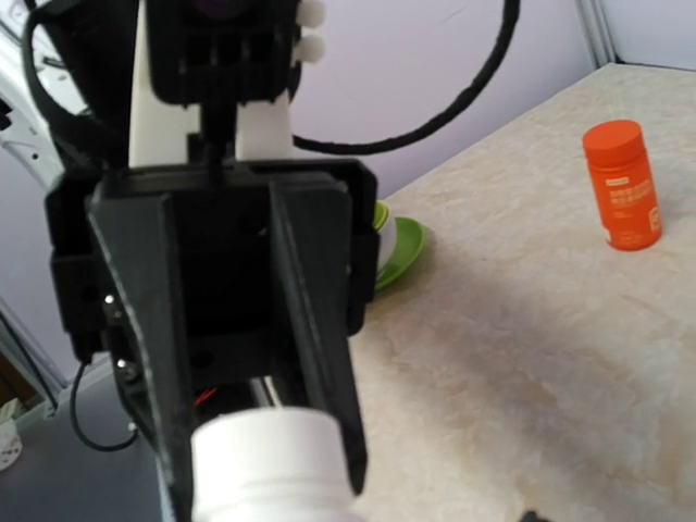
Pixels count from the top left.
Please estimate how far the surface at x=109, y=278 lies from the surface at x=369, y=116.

707 millimeters

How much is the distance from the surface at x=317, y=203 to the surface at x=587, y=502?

276 millimeters

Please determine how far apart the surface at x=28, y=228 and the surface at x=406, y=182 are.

548 millimeters

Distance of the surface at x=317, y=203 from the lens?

146 millimeters

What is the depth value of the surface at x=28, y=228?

673 millimeters

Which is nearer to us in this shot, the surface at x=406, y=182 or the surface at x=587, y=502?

The surface at x=587, y=502

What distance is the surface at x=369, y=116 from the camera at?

792 millimeters

